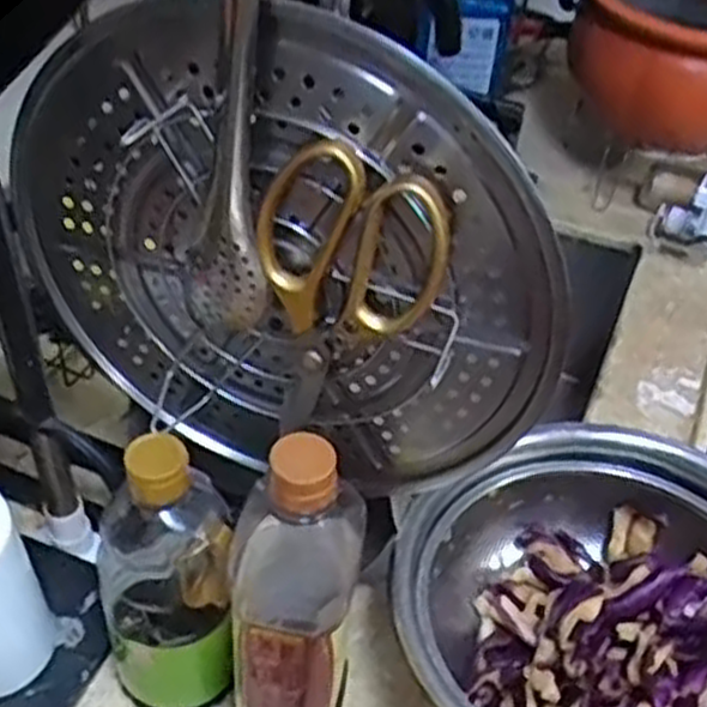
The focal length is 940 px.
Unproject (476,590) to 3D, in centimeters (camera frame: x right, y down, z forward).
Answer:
(9.3, 17.8, 70.0)

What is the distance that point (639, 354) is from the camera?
3.175 ft

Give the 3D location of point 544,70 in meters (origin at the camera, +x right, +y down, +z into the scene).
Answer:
(0.276, -0.409, 1.374)

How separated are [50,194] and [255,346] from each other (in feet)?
0.46

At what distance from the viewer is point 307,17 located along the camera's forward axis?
39.8 cm

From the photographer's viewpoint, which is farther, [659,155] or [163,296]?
[659,155]

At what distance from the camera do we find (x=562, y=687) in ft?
1.98

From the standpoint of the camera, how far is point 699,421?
2.896 feet

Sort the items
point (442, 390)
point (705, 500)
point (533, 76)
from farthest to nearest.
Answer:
point (533, 76)
point (705, 500)
point (442, 390)

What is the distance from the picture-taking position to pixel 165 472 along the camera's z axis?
50.4 centimetres

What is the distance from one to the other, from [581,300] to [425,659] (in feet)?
2.40

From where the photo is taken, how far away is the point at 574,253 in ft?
3.86

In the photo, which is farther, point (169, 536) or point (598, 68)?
point (598, 68)

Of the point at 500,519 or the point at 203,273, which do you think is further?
the point at 500,519

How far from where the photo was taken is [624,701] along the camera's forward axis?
0.61m

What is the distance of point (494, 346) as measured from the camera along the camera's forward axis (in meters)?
0.49

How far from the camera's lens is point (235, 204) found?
0.46 meters

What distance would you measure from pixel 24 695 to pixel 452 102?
468mm

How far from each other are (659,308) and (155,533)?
66.3 cm

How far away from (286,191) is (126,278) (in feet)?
0.43

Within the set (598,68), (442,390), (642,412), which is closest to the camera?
(442,390)

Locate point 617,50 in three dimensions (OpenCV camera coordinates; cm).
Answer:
(28.3, -32.3, 101.8)

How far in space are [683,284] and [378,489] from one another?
58.2 centimetres
